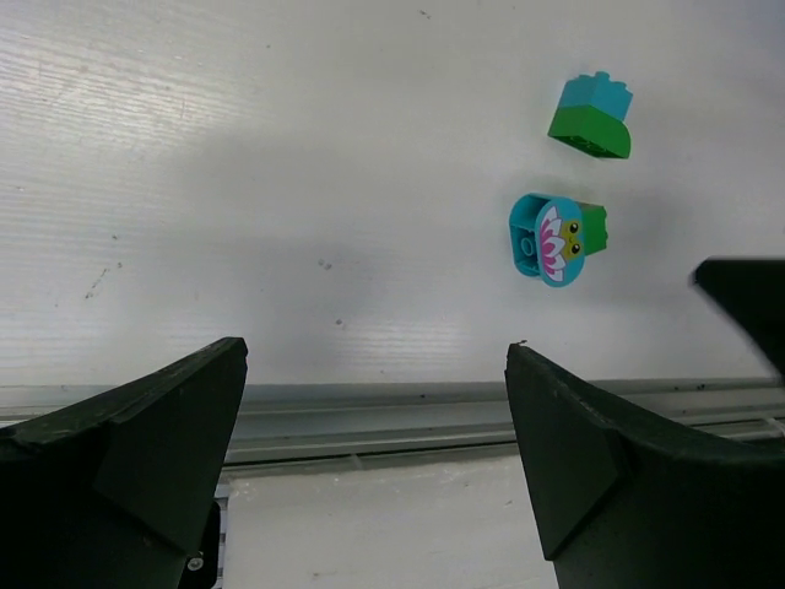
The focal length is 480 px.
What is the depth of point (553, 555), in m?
0.104
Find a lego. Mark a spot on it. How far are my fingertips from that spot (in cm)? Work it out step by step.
Where the fingertips would meet: at (372, 352), depth ≈ 14.9 cm
Lego: at (555, 230), depth ≈ 32.2 cm
Forward = object depth − fingertip depth = 32.2 − 14.9 = 17.3 cm
Right of the fingertips ≈ 11.5 cm
Down from the fingertips ≈ -6.3 cm
Distance = √(forward² + right² + down²) = √(17.3² + 11.5² + (-6.3)²) = 21.7 cm
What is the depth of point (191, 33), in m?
0.245
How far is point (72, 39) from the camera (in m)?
0.230
